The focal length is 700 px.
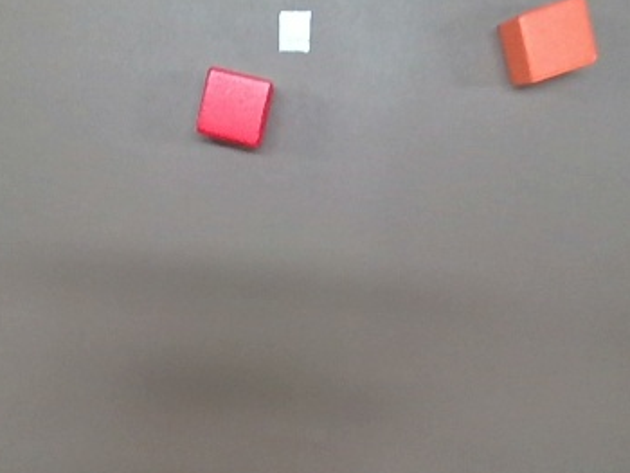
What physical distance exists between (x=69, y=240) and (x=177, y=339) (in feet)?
0.417

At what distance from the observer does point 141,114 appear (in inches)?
22.65

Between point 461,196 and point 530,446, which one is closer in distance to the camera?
point 461,196

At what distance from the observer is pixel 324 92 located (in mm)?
580

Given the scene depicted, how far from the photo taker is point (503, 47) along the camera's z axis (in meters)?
0.581

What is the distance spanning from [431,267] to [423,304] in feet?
0.112

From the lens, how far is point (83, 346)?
609 millimetres

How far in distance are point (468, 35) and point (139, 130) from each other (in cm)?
27.5

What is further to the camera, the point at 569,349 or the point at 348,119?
the point at 569,349

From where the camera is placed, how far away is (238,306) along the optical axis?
0.609 metres

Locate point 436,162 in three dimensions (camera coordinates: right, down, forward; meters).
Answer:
(0.100, -0.060, 0.595)

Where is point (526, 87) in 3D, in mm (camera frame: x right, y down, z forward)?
(169, -119, 588)

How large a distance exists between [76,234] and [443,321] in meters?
0.328

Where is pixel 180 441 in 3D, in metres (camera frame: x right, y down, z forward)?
(-0.125, 0.191, 0.629)

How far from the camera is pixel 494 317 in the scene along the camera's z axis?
2.039 feet

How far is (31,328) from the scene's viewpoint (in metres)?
0.603

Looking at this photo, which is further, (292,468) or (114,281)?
(292,468)

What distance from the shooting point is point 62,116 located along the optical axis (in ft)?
1.877

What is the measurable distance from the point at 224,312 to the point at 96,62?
232 millimetres

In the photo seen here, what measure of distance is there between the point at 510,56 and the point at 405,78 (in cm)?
8.2

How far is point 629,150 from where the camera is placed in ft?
1.971
